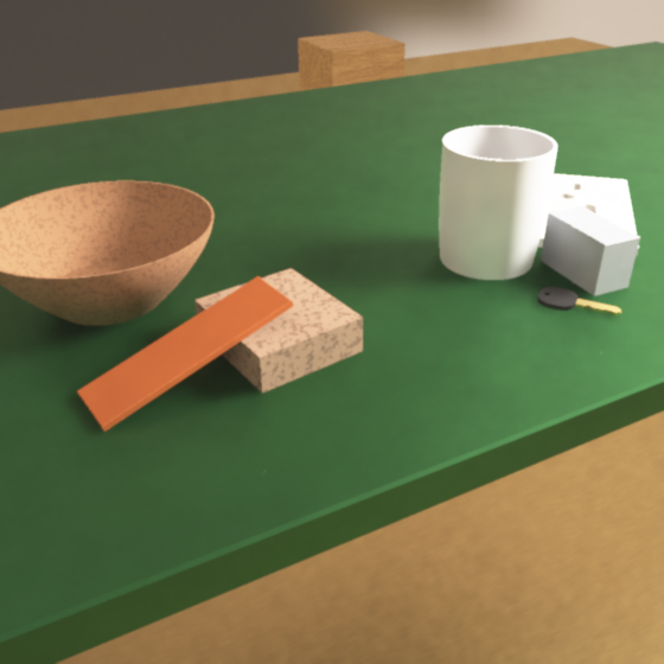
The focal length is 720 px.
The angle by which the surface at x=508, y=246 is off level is 86°.
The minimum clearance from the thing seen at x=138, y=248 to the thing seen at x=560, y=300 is 237 millimetres.
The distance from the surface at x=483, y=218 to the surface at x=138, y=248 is 265 millimetres.
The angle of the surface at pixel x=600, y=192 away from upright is 90°.
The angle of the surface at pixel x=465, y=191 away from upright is 1°.
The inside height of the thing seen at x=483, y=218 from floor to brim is 91 millimetres.
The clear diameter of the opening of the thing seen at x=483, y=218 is 78 millimetres.
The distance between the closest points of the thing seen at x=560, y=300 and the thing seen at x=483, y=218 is 28 millimetres.
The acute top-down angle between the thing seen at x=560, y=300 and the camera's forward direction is 62°.
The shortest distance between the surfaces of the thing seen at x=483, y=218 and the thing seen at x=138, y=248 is 171 millimetres.
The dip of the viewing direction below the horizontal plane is 32°.
